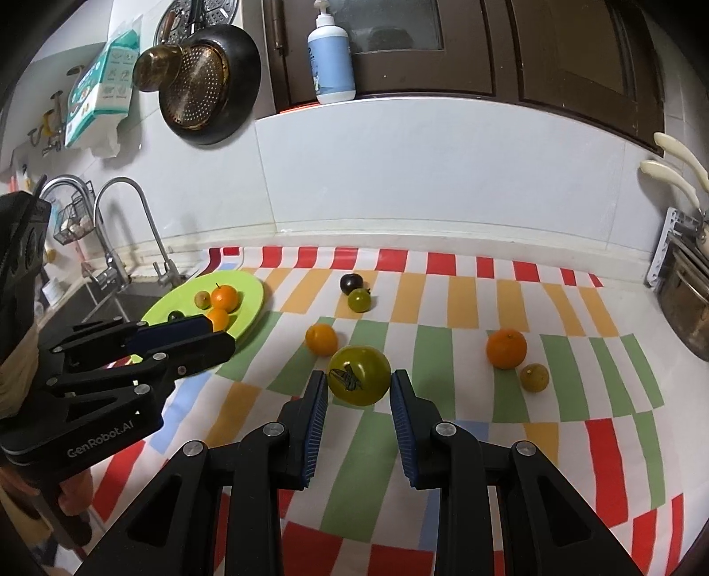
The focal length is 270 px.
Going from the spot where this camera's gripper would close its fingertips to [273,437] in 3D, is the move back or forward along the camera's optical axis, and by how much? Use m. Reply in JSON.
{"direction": "back", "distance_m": 0.056}

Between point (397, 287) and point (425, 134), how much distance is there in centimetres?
21.8

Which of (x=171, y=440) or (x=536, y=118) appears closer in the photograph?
(x=171, y=440)

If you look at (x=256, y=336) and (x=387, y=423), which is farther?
(x=256, y=336)

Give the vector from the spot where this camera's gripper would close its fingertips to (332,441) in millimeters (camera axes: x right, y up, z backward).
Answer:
(-22, -74, -72)

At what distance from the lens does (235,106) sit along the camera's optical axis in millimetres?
299

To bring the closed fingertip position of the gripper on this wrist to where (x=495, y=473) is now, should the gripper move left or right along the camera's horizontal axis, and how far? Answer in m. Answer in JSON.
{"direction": "right", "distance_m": 0.039}

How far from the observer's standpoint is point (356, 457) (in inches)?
7.41

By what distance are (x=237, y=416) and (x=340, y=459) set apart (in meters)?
0.106

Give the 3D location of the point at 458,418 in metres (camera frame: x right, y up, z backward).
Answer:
(0.084, -0.096, -0.205)

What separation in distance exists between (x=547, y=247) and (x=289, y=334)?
394mm

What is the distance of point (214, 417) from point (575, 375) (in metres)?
0.368

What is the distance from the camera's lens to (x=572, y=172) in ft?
0.900

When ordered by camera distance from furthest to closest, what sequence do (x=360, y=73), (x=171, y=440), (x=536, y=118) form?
(x=360, y=73) → (x=536, y=118) → (x=171, y=440)

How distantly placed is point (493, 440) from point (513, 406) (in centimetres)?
4.1

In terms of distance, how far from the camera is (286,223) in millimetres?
449

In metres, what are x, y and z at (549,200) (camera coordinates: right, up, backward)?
(0.286, 0.156, -0.315)

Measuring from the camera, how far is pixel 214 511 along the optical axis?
52mm

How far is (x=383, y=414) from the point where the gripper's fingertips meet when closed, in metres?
0.107

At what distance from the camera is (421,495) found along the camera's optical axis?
0.516 feet

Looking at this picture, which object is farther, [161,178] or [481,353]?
[161,178]

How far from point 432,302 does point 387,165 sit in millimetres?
203

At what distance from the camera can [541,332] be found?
10.50 inches

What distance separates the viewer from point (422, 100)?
28.0cm

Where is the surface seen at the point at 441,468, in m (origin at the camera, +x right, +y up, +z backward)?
(0.023, -0.046, -0.065)

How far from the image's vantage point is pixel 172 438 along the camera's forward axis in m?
0.199

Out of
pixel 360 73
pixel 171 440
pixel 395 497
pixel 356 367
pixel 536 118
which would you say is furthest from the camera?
pixel 360 73
